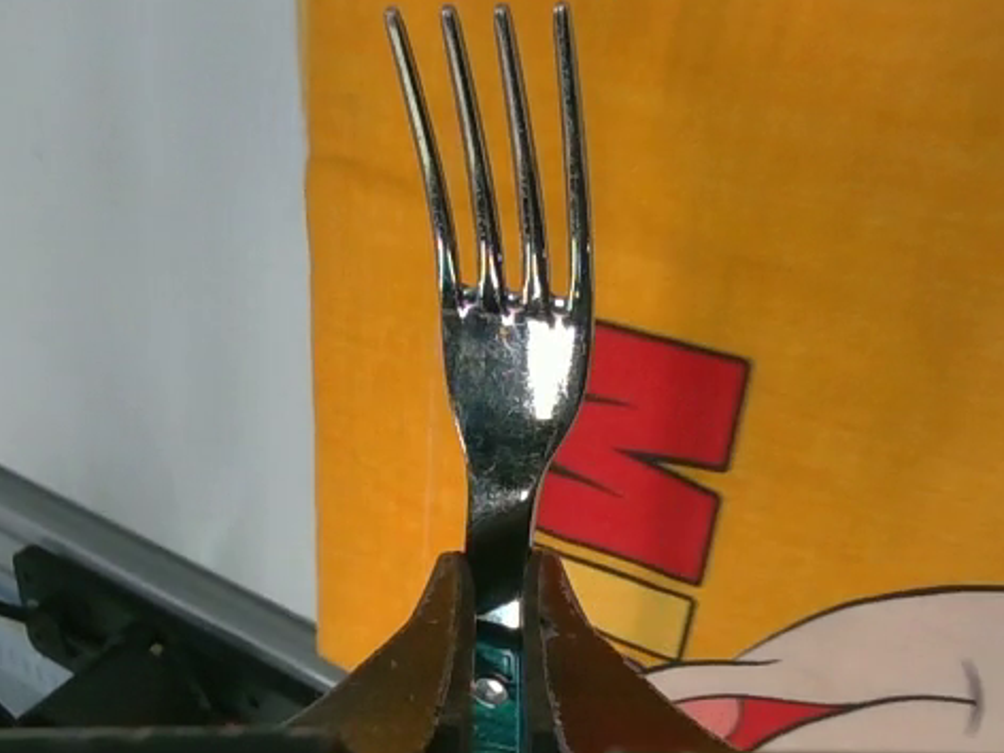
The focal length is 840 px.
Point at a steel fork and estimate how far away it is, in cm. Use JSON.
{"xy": [515, 347], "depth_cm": 12.4}
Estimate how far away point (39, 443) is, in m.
0.370
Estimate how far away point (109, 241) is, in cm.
29.6
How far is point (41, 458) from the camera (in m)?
0.374
